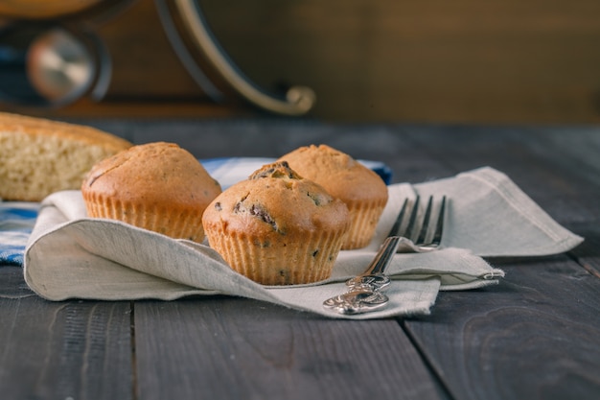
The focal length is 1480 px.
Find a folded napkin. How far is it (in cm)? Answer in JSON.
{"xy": [204, 271], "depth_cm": 69.9}
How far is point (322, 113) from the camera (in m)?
1.603
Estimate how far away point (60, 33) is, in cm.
135.4
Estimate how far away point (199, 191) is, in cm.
78.9
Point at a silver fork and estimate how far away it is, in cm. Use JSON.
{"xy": [376, 269], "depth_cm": 73.7}
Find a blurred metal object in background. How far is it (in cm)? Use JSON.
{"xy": [59, 65], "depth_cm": 136.5}
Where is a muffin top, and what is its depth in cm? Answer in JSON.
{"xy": [277, 206], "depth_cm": 72.4}
